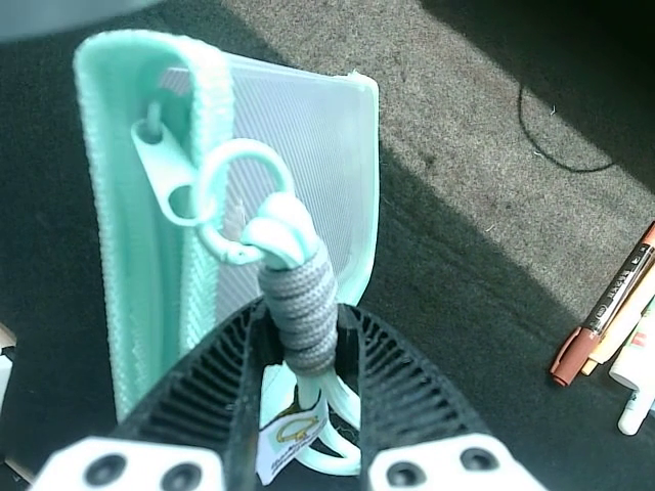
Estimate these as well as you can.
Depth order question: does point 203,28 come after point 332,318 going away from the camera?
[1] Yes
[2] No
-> 1
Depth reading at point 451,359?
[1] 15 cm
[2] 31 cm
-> 2
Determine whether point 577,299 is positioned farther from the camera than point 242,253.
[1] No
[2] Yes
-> 2
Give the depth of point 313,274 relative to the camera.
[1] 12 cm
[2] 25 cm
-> 1
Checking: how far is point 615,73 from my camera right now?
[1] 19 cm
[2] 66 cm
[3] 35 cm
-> 3
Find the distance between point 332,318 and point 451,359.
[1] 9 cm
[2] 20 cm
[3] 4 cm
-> 2
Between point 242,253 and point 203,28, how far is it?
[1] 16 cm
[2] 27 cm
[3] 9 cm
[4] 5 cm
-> 2
